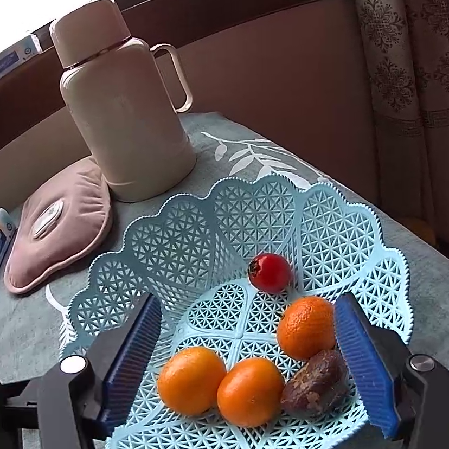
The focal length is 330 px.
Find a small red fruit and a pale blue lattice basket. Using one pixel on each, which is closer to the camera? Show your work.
Small red fruit: pixel (268, 271), depth ≈ 22.7 cm
Pale blue lattice basket: pixel (189, 254), depth ≈ 26.9 cm
Compare the depths: 22.7 < 26.9
Answer: small red fruit
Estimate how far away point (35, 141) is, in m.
0.531
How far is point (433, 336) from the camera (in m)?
0.169
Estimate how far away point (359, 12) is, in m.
0.688
